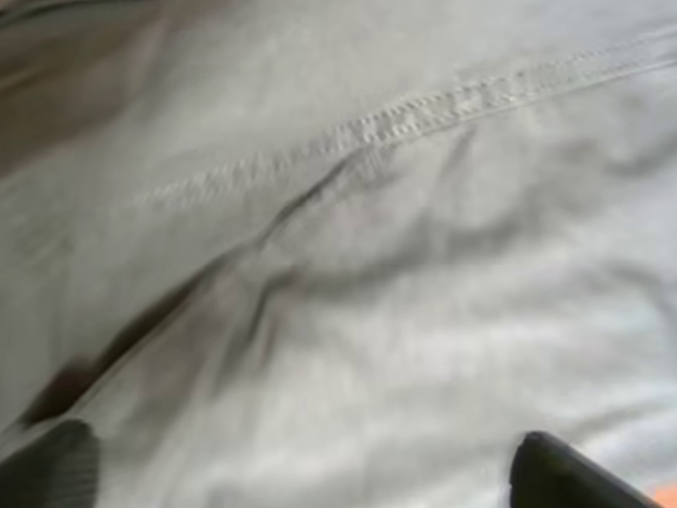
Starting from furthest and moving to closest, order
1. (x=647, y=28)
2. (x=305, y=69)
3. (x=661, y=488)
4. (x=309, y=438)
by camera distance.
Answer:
(x=661, y=488) > (x=309, y=438) > (x=647, y=28) > (x=305, y=69)

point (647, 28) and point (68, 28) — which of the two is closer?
point (68, 28)

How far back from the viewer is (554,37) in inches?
7.93

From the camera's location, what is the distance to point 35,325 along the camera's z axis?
20.1cm

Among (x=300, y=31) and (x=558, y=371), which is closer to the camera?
(x=300, y=31)

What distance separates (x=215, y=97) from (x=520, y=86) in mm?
104

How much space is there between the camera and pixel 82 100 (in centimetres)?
17.5

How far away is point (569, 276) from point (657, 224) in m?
0.042

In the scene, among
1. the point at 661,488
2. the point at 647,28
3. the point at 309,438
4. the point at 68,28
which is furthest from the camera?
the point at 661,488

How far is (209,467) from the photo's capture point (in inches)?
9.61

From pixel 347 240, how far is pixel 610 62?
112mm

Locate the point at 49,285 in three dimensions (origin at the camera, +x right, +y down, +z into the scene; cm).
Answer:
(-9.9, 1.1, 19.7)

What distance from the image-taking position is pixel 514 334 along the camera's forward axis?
0.824 feet

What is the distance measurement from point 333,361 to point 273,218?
0.219 ft

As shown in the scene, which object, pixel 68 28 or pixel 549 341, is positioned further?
pixel 549 341

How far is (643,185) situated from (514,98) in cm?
6.9

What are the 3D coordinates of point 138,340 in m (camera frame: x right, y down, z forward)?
(-0.073, 0.032, 0.213)

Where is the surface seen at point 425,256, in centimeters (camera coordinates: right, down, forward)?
(3.3, 0.1, 22.6)

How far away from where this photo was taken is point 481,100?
0.673 feet

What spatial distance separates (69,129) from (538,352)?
0.669 ft

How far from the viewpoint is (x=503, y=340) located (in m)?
0.251

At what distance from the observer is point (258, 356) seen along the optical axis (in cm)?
22.8

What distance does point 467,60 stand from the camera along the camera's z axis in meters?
0.198
